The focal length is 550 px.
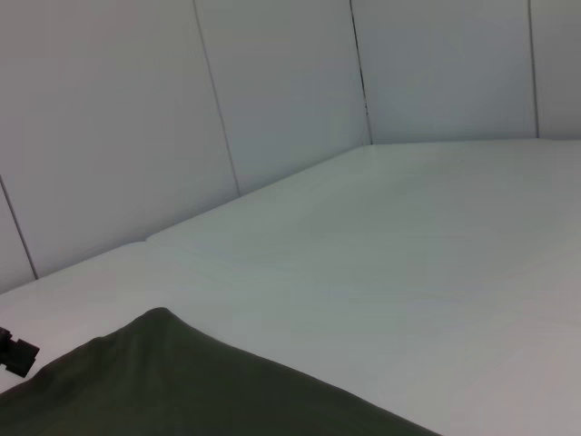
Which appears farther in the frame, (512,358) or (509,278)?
(509,278)

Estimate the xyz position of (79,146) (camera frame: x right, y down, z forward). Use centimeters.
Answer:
(-32.6, -11.1, 83.6)

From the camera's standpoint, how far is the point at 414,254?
0.600 meters

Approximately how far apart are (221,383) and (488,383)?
0.638ft

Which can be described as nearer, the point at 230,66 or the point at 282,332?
the point at 282,332

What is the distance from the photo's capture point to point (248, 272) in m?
0.647

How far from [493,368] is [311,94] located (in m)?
0.837

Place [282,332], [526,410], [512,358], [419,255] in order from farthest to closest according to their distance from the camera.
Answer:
[419,255], [282,332], [512,358], [526,410]

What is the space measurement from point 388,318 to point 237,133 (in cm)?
62.7

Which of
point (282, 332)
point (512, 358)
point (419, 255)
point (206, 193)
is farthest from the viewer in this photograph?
point (206, 193)

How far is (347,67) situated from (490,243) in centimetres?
69.8

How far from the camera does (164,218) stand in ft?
3.084

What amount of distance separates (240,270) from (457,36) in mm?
634

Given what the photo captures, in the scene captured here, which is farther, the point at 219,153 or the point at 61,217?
the point at 219,153

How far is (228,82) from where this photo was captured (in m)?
0.993

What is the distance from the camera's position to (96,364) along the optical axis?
49.2cm

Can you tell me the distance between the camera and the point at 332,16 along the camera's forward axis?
113.7cm

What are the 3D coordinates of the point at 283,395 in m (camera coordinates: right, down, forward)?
(-0.009, 0.124, 0.392)

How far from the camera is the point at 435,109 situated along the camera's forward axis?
1096 millimetres

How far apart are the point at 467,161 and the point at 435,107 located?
0.203 metres

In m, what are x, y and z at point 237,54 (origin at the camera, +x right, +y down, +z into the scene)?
(-0.105, -0.299, 0.999)

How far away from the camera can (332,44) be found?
3.763ft

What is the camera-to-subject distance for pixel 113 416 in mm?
412
